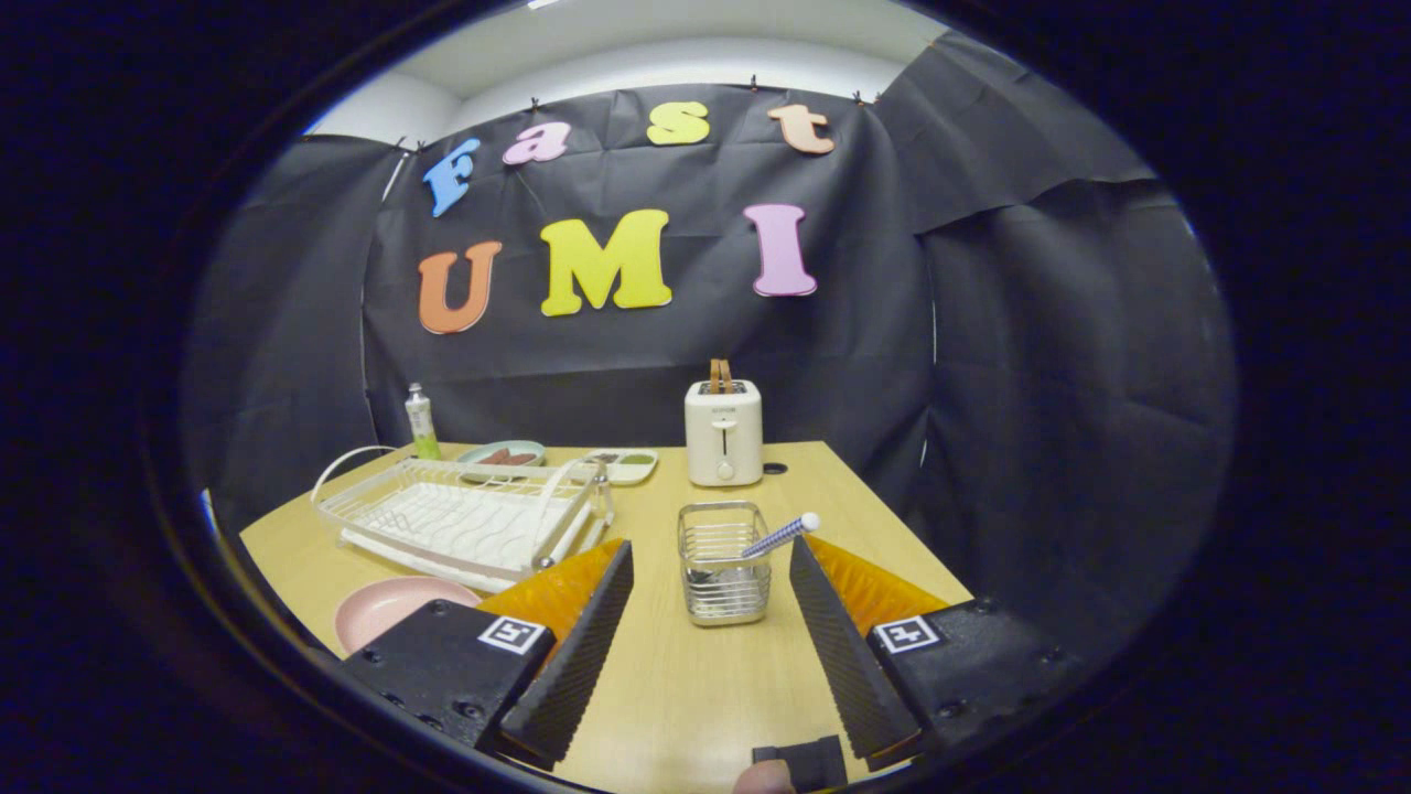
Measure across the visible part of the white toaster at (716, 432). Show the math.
Physical size ~ 11.7 cm
Opposite edges: (686, 434), (762, 431)
Apparent size = sqrt((762 - 686)**2 + (434 - 431)**2) = 76 px
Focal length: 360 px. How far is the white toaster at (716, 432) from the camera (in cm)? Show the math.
Distance from the camera = focal length * physical size / apparent size = 360 * 11.7 / 76 = 55.4 cm
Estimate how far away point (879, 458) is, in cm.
92.5
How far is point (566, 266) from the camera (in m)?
0.79
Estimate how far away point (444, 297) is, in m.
0.77
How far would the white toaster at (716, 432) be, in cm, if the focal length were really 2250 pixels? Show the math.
Distance from the camera = focal length * physical size / apparent size = 2250 * 11.7 / 76 = 346.4 cm
